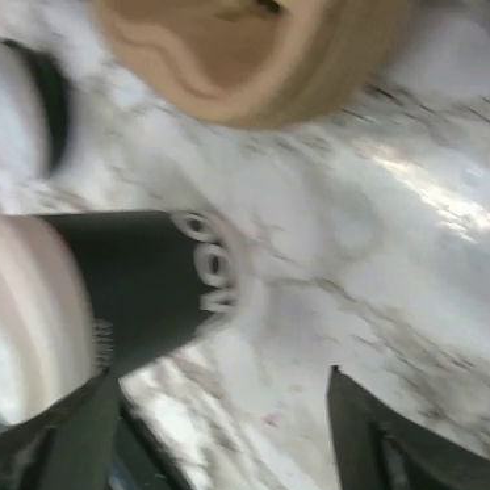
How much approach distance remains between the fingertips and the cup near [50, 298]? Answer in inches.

Still 1.6 inches.

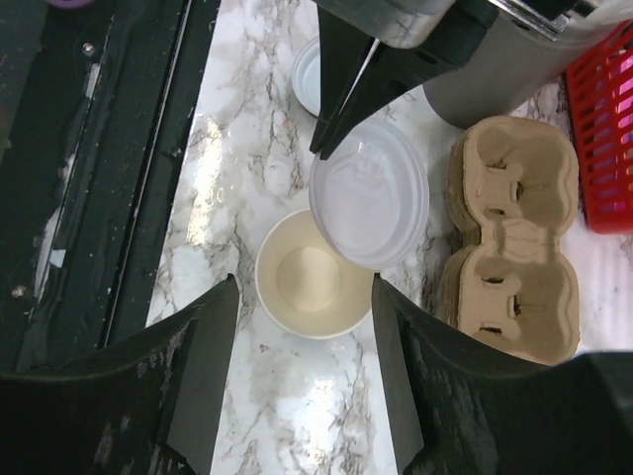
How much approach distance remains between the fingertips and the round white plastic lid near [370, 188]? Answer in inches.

Still 3.8 inches.

